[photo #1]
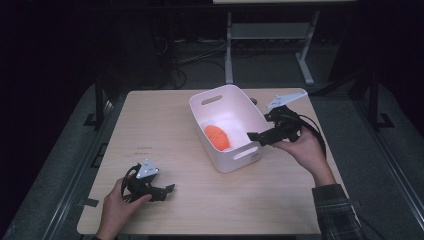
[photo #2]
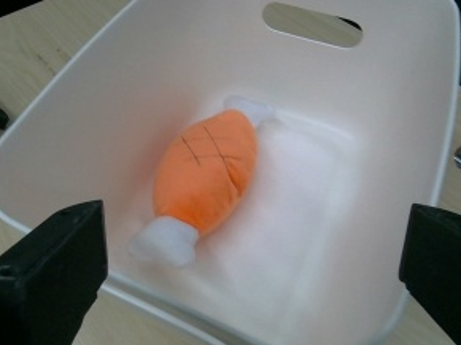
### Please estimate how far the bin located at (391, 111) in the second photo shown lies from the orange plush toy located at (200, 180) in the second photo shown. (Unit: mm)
169 millimeters

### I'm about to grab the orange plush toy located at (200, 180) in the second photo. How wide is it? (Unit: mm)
71 millimeters

